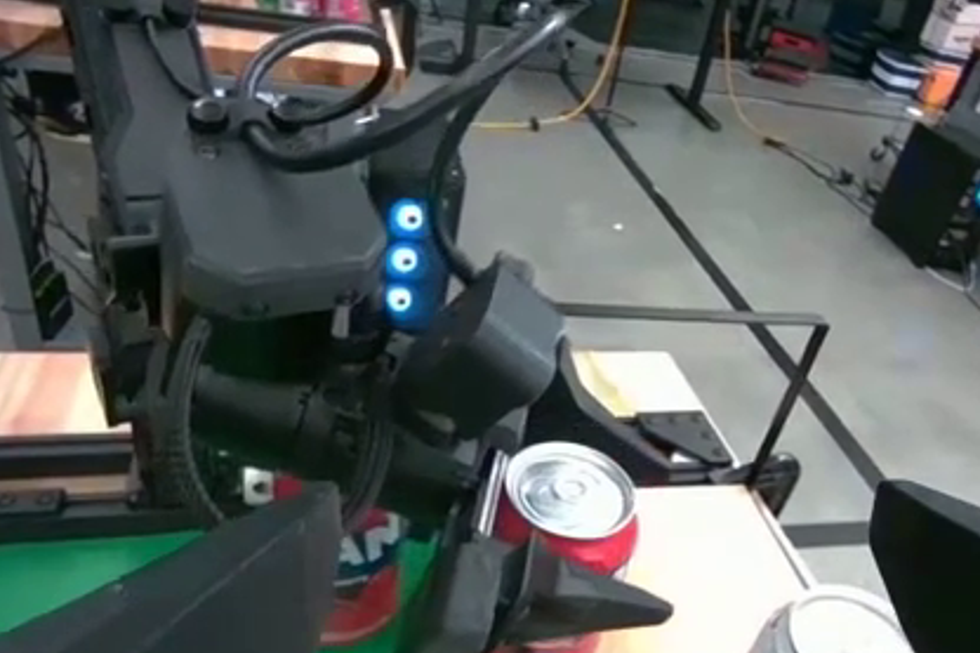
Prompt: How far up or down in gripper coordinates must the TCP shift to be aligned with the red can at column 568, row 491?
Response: 103mm down

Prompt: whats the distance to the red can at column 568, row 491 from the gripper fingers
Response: 228mm

